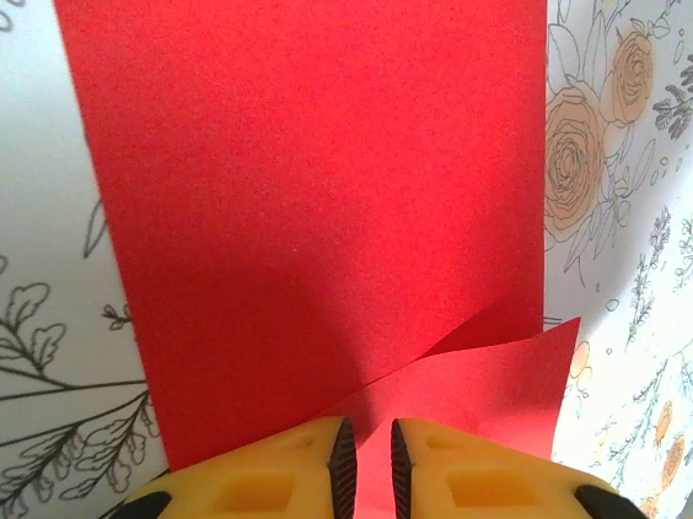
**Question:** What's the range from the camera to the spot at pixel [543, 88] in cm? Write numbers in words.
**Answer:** Eleven centimetres.

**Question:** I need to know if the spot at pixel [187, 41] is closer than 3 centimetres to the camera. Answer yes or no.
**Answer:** No.

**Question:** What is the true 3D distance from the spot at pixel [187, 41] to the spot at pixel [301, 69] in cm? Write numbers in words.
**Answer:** Two centimetres.

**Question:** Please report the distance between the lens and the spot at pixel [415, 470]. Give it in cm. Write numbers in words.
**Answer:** Seven centimetres.

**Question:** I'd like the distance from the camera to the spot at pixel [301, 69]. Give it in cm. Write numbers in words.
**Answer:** Seven centimetres.

